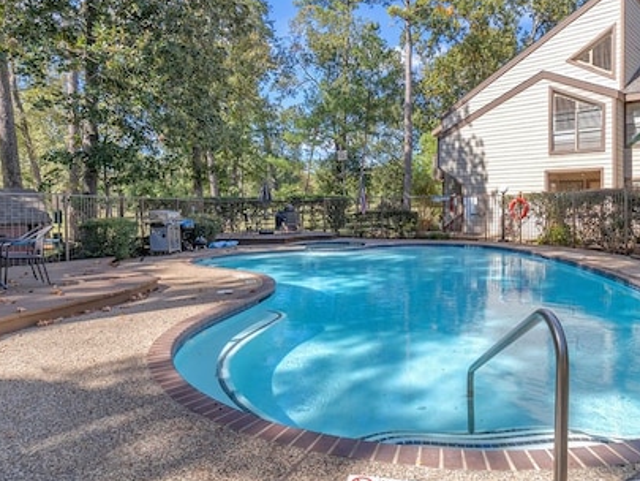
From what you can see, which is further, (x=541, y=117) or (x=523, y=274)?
(x=541, y=117)

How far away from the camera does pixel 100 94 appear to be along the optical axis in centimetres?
1378

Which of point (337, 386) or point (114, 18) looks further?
point (114, 18)

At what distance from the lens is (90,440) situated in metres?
2.90

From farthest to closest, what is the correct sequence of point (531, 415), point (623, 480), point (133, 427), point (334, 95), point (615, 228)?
point (334, 95) → point (615, 228) → point (531, 415) → point (133, 427) → point (623, 480)

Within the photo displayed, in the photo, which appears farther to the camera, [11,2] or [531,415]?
[11,2]

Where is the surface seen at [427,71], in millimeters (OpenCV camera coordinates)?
(6335, -9800, 26603)

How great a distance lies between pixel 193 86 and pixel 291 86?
48.9 ft

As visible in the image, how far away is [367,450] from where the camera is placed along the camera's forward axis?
2605 millimetres

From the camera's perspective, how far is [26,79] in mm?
16431

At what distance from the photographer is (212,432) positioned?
115 inches

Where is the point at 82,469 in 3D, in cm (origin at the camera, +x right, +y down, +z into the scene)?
(-123, 120, 259)

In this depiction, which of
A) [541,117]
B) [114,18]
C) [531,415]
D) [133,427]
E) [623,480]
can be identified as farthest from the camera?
[541,117]

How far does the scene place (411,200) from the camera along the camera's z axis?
19536 millimetres

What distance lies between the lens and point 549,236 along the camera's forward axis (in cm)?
1384

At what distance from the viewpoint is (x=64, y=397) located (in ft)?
11.8

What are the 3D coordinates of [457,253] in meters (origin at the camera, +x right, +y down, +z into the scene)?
(4.26, 0.41, 13.96)

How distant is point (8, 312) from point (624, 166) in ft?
57.0

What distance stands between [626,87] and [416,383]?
50.8ft

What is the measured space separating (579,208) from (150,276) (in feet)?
37.1

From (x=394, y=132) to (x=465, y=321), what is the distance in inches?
927

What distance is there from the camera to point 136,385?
3750 millimetres

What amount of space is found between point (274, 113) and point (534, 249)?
18.3 metres
